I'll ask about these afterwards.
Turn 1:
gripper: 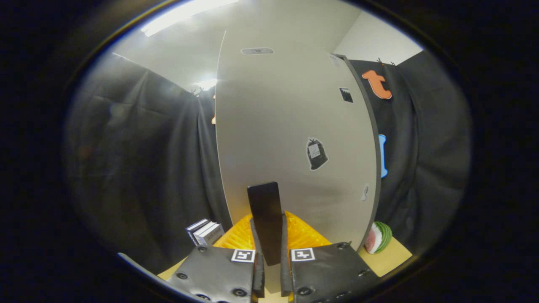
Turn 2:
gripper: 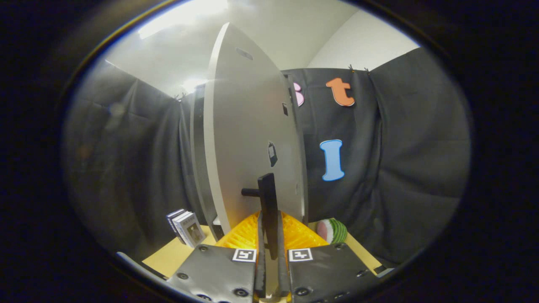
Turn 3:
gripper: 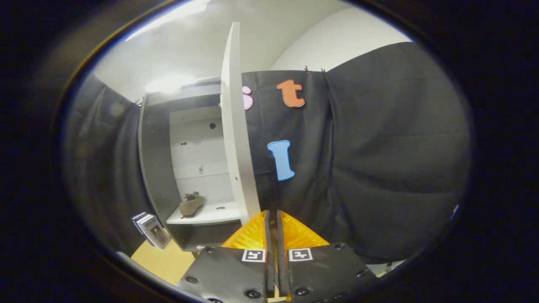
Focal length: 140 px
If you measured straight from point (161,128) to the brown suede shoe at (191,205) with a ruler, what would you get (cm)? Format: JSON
{"estimate_cm": 42.3}
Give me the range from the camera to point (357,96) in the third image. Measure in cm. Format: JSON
{"estimate_cm": 64.1}
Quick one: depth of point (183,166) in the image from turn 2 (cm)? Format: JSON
{"estimate_cm": 83.4}
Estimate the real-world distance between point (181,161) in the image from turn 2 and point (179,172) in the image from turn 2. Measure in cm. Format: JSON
{"estimate_cm": 9.0}
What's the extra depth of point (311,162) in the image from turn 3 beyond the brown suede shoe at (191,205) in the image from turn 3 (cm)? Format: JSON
{"estimate_cm": 47.7}
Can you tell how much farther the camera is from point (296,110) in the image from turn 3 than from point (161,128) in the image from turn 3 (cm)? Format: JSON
{"estimate_cm": 41.0}
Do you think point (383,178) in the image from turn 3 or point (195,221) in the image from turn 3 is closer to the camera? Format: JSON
{"estimate": "point (195,221) in the image from turn 3"}
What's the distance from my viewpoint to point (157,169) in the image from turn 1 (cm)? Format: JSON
{"estimate_cm": 60.7}
